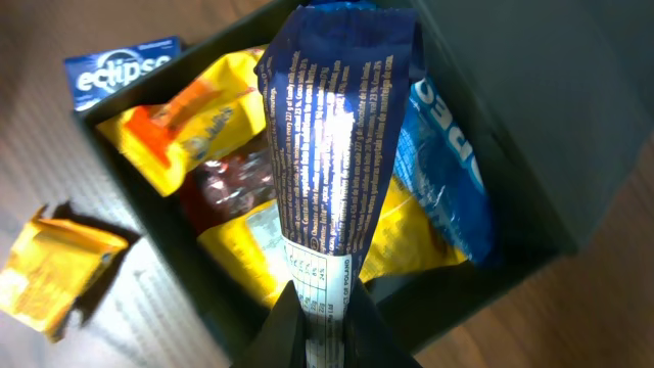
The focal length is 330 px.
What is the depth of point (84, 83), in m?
0.216
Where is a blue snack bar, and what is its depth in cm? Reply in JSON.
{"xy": [100, 72], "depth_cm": 21.5}
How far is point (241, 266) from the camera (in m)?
0.198
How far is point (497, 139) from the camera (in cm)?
17.5
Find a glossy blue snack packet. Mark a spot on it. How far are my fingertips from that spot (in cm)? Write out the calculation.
Where the fingertips would meet: pixel (323, 304), depth ≈ 9.5 cm
Glossy blue snack packet: pixel (436, 170), depth ≈ 19.2 cm
Ahead = object depth - fingertip depth = 19.2 - 9.5 = 9.7 cm
Right of the fingertips ≈ 6.5 cm
Down from the fingertips ≈ -4.2 cm
Straight-line distance = √(ahead² + right² + down²) = √(9.7² + 6.5² + (-4.2)²) = 12.4 cm
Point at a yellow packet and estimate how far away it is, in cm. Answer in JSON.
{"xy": [62, 255], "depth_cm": 21.4}
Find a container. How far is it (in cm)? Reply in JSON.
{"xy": [542, 92], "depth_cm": 19.4}
